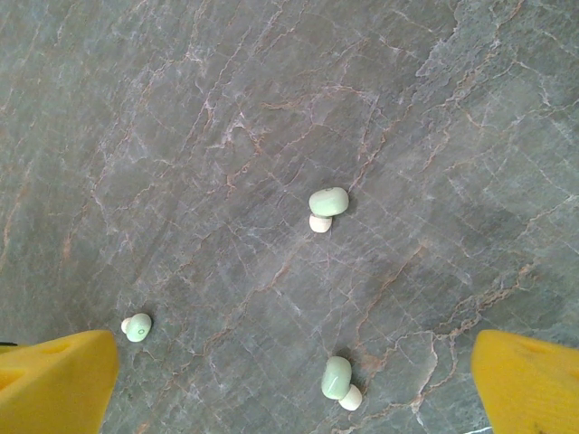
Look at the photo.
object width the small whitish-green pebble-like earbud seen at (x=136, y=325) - 0.8 inches
